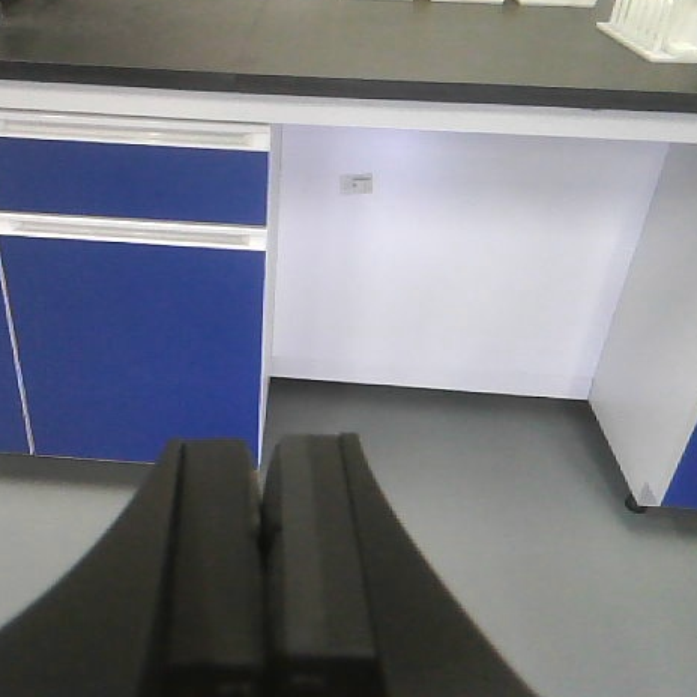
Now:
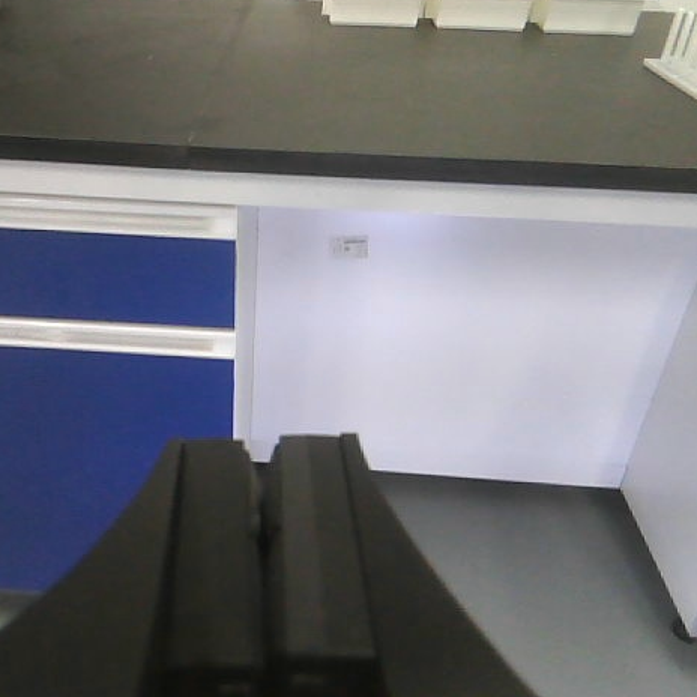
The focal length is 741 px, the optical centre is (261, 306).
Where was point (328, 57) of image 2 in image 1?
[340, 20]
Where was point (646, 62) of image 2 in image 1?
[598, 24]
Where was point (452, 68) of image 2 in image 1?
[441, 28]
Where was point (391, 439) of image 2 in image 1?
[392, 355]
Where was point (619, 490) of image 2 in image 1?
[587, 401]
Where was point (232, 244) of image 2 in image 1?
[266, 155]
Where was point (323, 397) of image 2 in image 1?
[334, 317]
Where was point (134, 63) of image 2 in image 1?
[185, 23]
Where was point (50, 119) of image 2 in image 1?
[128, 57]
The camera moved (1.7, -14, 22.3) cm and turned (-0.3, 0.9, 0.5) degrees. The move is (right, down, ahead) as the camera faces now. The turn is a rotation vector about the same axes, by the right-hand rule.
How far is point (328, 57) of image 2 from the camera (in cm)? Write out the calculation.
Same point in image 1: (340, 20)
Lens distortion: small
With the camera's turn undone = (340, 20) rotated by (0.3, -0.9, -0.5) degrees = (326, 15)
Parallax in y = 15 - 57 = -42 px
Pixels from centre = 15 - 306 = -291 px
Depth = (focal length * move down - pixels from centre * move ahead) / parallax = (741 * (-14) - (-291) * 22.3) / (-42) = (-10374 - (-6489.3)) / (-42) = -3884.7 / (-42) = 92.5 cm
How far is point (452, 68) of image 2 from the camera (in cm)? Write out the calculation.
Same point in image 1: (441, 28)
Lens distortion: small
With the camera's turn undone = (441, 28) rotated by (0.3, -0.9, -0.5) degrees = (427, 23)
Parallax in y = 23 - 68 = -45 px
Pixels from centre = 23 - 306 = -283 px
Depth = (focal length * move down - pixels from centre * move ahead) / parallax = (741 * (-14) - (-283) * 22.3) / (-45) = (-10374 - (-6310.9)) / (-45) = -4063.1 / (-45) = 90.3 cm
